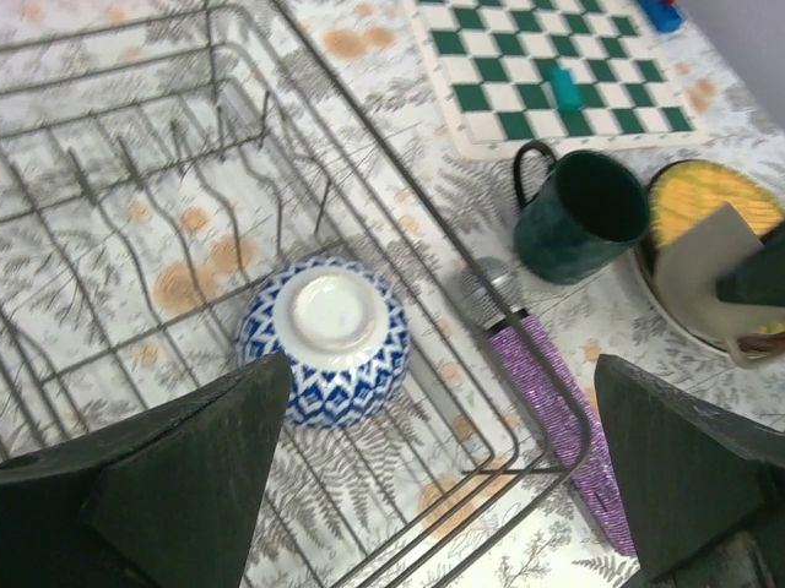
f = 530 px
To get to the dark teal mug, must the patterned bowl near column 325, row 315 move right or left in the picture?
right
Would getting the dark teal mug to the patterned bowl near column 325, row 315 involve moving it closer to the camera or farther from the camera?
closer
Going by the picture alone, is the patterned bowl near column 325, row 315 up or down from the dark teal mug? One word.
down
